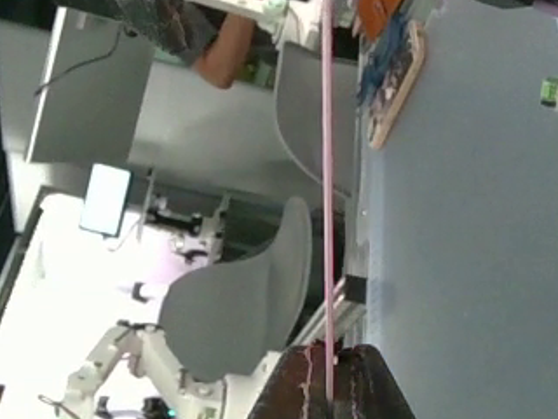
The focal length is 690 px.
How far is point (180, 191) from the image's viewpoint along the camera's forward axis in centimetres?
359.1

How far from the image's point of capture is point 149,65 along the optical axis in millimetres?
968

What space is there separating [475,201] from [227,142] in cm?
294.9

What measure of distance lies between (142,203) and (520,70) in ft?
10.639

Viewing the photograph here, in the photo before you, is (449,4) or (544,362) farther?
(449,4)

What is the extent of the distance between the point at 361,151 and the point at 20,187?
10.749 ft

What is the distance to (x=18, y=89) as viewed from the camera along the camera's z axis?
3.475m

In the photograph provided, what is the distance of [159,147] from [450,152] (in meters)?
2.979

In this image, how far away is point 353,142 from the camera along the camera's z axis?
96.9 centimetres

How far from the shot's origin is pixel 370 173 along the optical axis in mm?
824

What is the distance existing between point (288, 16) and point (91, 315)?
8.865 feet

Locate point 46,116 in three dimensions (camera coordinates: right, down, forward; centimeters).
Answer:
(-29.2, -11.9, 87.4)

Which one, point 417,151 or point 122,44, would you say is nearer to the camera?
point 417,151

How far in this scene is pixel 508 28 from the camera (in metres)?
0.523

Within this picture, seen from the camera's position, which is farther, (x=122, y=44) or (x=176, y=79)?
(x=176, y=79)

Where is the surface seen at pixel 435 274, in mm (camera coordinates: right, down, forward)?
(131, 54, 575)

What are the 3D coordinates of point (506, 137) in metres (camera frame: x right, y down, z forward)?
(0.167, -0.053, 0.492)

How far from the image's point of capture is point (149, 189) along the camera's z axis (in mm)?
3537

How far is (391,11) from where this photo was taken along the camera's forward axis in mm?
836

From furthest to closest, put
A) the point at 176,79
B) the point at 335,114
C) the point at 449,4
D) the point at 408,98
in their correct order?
the point at 176,79
the point at 335,114
the point at 408,98
the point at 449,4

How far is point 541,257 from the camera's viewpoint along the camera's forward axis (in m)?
0.412

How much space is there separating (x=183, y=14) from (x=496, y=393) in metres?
0.388

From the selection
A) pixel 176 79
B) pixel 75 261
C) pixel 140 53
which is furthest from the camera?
pixel 75 261
